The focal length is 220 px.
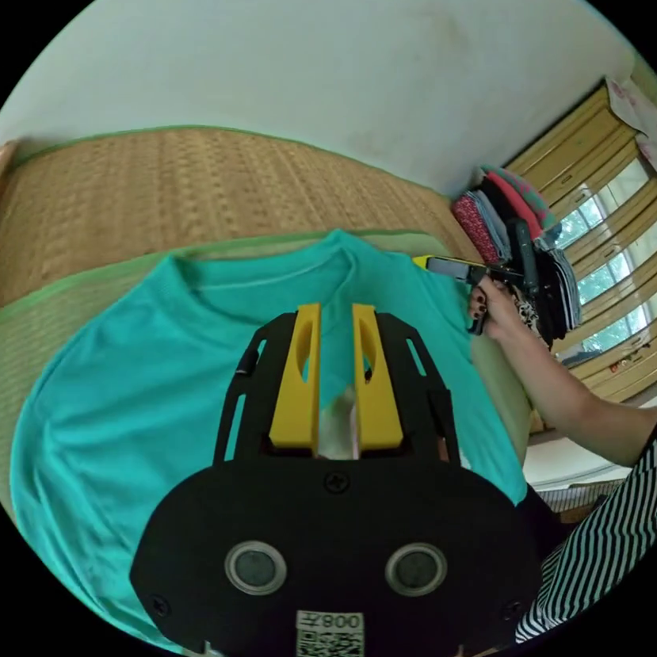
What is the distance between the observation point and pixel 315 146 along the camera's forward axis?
45.3cm

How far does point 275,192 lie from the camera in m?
0.316

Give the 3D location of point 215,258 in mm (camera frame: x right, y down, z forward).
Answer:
(-127, -76, 222)

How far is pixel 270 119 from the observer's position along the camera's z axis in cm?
33.1

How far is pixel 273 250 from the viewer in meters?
0.271

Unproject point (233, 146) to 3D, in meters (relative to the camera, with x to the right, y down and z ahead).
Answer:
(-0.180, -0.331, 0.304)

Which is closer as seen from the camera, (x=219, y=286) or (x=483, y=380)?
(x=219, y=286)

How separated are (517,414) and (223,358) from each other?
74.4cm

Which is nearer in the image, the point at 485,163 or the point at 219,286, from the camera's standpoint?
the point at 219,286

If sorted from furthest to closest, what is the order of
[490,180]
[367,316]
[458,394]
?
[490,180] > [458,394] > [367,316]

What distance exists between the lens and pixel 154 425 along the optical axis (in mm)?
142

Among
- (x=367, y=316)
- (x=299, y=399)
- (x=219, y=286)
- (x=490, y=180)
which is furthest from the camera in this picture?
(x=490, y=180)

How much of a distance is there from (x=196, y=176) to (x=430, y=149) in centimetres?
81.9

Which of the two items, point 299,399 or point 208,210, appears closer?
point 299,399

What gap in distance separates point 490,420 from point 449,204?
3.496 ft

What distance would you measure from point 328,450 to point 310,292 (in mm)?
183

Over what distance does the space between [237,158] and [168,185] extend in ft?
0.477

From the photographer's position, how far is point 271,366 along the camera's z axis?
8.6 cm

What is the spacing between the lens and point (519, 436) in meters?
0.450

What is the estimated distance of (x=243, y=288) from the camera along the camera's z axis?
0.755 ft

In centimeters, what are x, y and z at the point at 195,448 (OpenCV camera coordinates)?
(-11.2, 10.2, 15.3)

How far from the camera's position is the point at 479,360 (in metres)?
0.450

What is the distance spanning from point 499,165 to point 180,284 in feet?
5.413
